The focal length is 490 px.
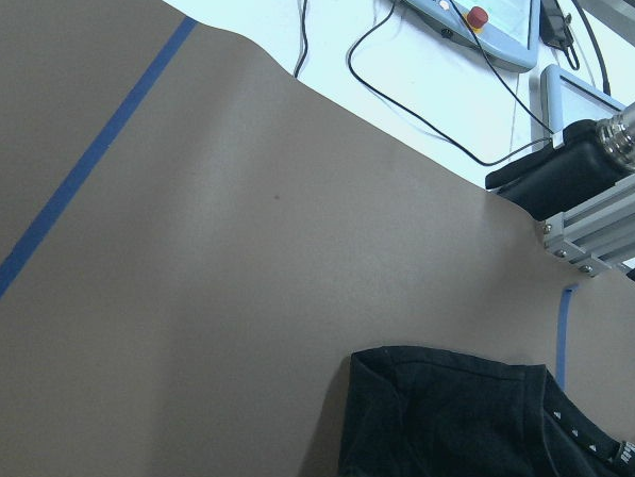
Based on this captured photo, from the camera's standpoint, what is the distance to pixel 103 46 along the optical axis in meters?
0.36

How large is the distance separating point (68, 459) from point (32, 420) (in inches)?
1.08

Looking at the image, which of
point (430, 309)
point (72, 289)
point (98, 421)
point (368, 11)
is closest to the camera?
point (98, 421)

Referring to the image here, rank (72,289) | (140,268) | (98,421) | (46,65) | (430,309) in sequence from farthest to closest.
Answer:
1. (430,309)
2. (46,65)
3. (140,268)
4. (72,289)
5. (98,421)

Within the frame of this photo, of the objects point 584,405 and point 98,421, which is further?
point 584,405

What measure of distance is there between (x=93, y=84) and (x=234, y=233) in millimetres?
142

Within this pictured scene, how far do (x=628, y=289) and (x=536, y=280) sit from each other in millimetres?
128

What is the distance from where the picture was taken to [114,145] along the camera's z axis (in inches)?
13.05

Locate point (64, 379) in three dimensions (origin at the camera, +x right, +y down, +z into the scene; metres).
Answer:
(-0.136, 0.076, 0.266)

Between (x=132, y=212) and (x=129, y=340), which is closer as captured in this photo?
(x=129, y=340)

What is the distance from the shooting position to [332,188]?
393 millimetres

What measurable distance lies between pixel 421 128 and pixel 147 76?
1.222ft

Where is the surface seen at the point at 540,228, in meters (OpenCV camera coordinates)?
(0.214, -0.010, 0.471)

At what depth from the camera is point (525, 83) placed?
775mm

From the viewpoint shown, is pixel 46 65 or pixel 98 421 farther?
pixel 46 65

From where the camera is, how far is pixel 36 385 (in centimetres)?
25.9

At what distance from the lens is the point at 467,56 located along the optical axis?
736 millimetres

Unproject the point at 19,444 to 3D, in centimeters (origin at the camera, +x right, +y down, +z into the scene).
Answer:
(-14.8, 10.3, 24.7)

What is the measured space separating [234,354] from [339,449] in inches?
3.57

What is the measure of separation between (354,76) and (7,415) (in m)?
0.51

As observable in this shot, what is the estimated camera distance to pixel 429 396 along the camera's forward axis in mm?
353

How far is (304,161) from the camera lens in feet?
1.29

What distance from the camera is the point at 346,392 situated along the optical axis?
0.33 metres
